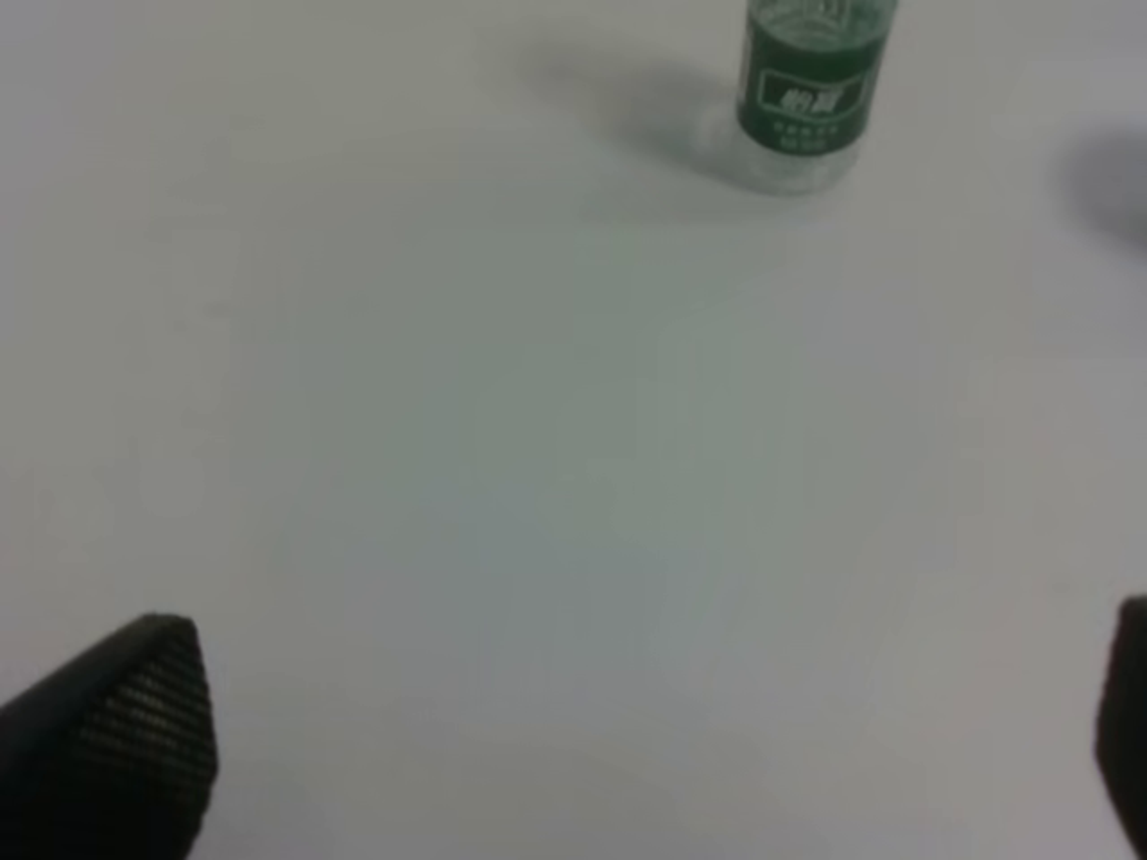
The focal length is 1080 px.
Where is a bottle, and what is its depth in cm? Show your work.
Pixel: (810, 63)
Opposite edges: (741, 85), (869, 101)
Span in the image = √((869 - 741)² + (101 - 85)²) = 129 px
Actual span ≈ 5.1 cm
Depth = focal length × actual span / span in the image = 1080 × 5.1 / 129 = 42.7 cm
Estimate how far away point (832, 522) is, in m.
0.370
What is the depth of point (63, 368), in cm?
41.0
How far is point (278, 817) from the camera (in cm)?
10.5
